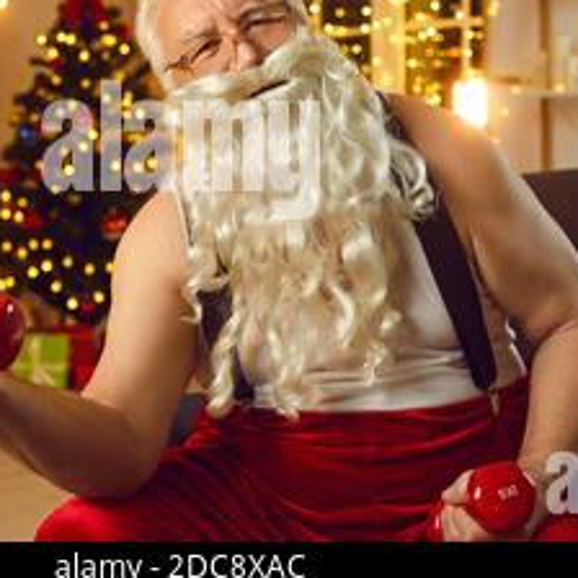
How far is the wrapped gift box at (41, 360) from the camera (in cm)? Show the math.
Edge pixels: (12, 365), (70, 365)
True size ≈ 24.0 cm
Size in the image = 70 - 12 = 58 px
Focal length ≈ 1160 px
Depth = focal length · true size / size in the image = 1160 · 24.0 / 58 = 480.0 cm
